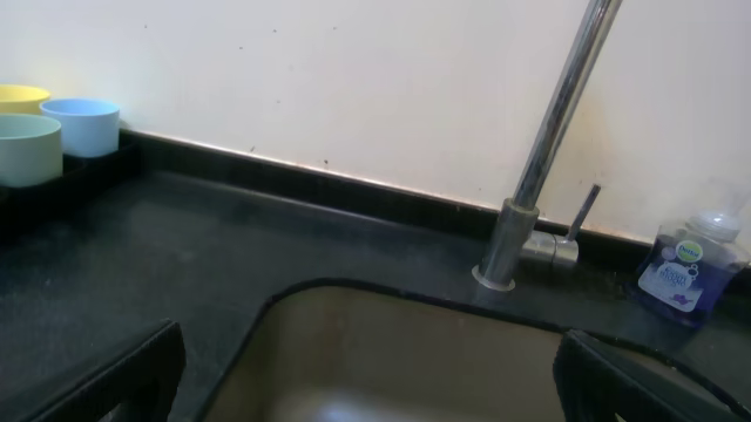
- Along the gripper's pointing direction, would the tall shiny tap at [552, 129] lie beyond a 59 centimeters advance? (yes/no)
- No
- The tall shiny tap at [552, 129] - right of the hand or not? (yes/no)
- Yes
